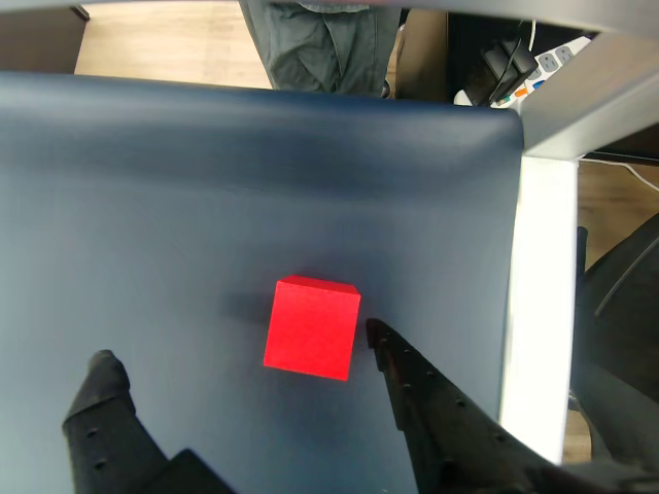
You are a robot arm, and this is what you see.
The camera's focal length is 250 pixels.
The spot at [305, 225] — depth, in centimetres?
15.0
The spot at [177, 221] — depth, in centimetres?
15.1
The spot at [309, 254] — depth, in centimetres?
15.0
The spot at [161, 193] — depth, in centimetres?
15.1
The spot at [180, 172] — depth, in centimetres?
15.0
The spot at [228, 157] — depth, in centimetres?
14.9
